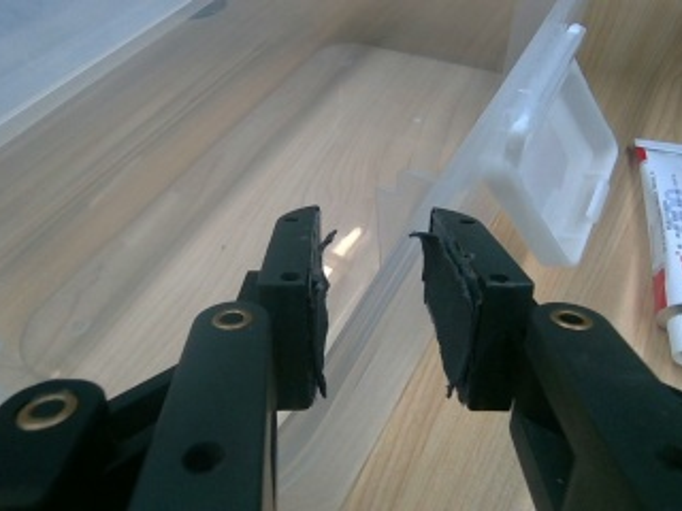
<question>Any idea how far the surface at (82, 218) is from the surface at (452, 94)?</question>
<answer>24.1 cm</answer>
<question>What depth does the camera see the surface at (580, 116) at?</question>
<answer>17.3 cm</answer>
<question>The surface at (82, 218) is it farther from camera than the surface at (640, 333)?</question>
<answer>yes</answer>
<question>What's the depth to the surface at (329, 201)?</question>
<answer>25.4 cm</answer>
<question>Tell me the distance between the surface at (329, 201) and the surface at (580, 116).</question>
<answer>12.8 cm</answer>
<question>the depth at the surface at (118, 235)?</question>
<answer>25.3 cm</answer>
<question>Does the camera see the surface at (452, 94) at a greater distance than the surface at (455, 335)?</question>
<answer>yes</answer>
